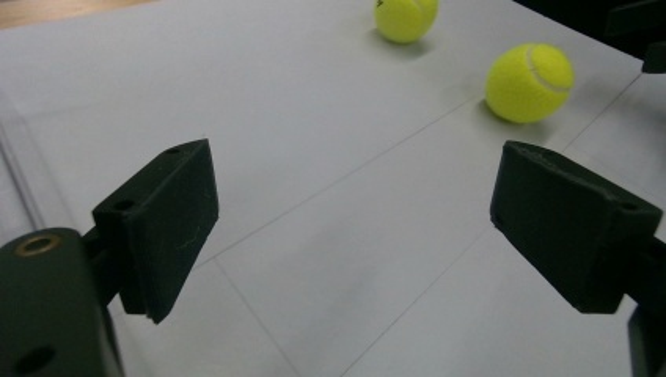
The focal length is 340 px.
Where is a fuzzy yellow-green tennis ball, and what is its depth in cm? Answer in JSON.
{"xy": [530, 74], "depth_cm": 26.9}
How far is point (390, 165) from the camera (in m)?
0.259
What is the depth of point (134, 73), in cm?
28.2
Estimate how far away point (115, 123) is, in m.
0.244
